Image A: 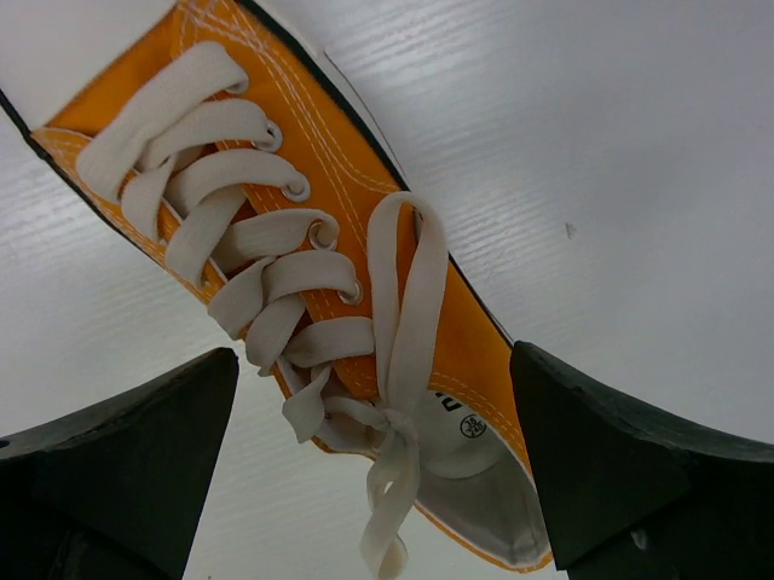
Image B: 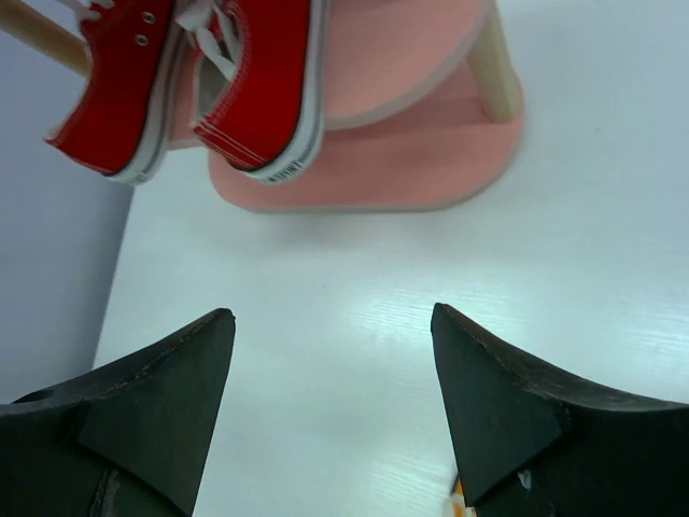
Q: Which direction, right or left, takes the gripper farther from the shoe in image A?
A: Right.
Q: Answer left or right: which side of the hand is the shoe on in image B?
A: Left.
